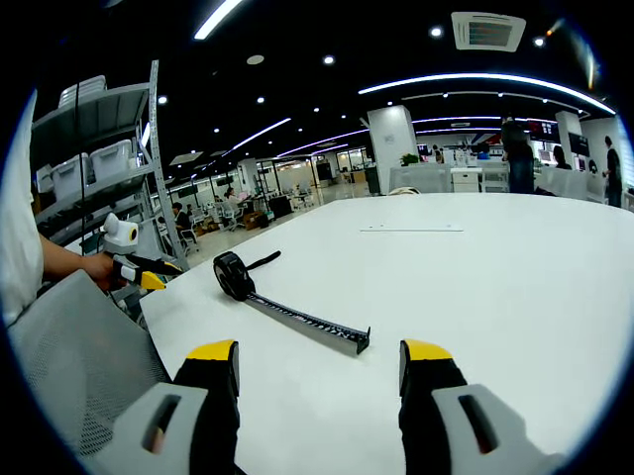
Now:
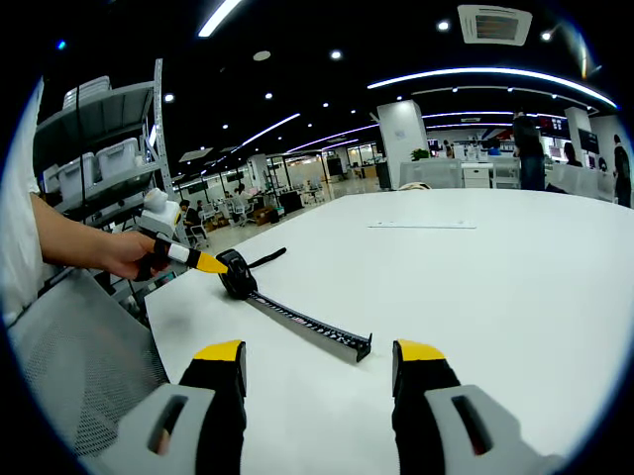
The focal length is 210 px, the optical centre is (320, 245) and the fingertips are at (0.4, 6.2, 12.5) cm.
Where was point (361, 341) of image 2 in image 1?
[359, 335]
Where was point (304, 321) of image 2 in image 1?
[304, 318]
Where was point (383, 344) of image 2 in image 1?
[381, 337]
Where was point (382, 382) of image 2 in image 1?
[383, 376]
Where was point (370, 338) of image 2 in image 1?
[369, 332]
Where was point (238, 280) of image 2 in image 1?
[236, 282]
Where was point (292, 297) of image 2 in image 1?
[289, 296]
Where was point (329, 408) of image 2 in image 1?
[329, 403]
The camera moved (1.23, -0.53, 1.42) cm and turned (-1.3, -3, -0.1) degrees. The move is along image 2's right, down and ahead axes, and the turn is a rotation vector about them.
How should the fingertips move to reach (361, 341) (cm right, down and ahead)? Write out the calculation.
In image 1: (359, 335)
Lens distortion: too large to triangulate
Estimated depth ≈ 19.3 cm
Right of the camera ≈ 4.1 cm
Down from the camera ≈ 9.7 cm
Offset = (right, down, depth) - fingertips = (4.1, 9.7, 19.3) - (0.4, 6.2, 12.5) = (3.7, 3.5, 6.8) cm
Is that point where the fingertips would close? no
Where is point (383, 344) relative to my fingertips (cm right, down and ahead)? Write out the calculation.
In image 1: (381, 337)
Lens distortion: too large to triangulate
Estimated depth ≈ 19.8 cm
Right of the camera ≈ 6.8 cm
Down from the camera ≈ 10.5 cm
Offset = (right, down, depth) - fingertips = (6.8, 10.5, 19.8) - (0.4, 6.2, 12.5) = (6.4, 4.3, 7.3) cm
Is that point where the fingertips would close? no
